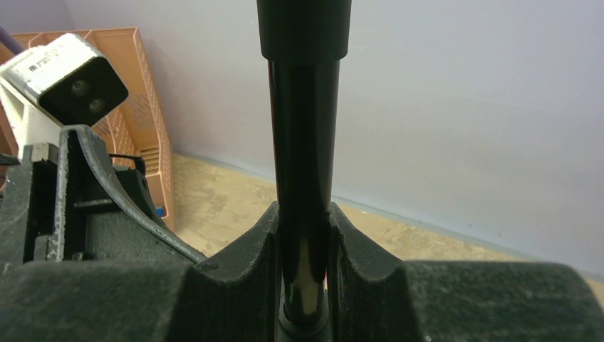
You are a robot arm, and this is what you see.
From the viewpoint of this shot, is the spot at pixel <222, 320> under 3.1 centimeters away? (yes/no) no
From the viewpoint of this shot, is the spot at pixel <263, 259> under 19 centimeters away? (yes/no) yes
From the viewpoint of this shot, is the spot at pixel <254, 201> under 80 centimeters away? (yes/no) yes
From the viewpoint of this shot, is the spot at pixel <351, 105> under 100 centimeters away? (yes/no) yes
From the viewpoint of this shot, is the spot at pixel <119, 147> under 27 centimeters away? (yes/no) no
From the viewpoint of this shot, is the spot at pixel <445, 120> under 20 centimeters away? (yes/no) no
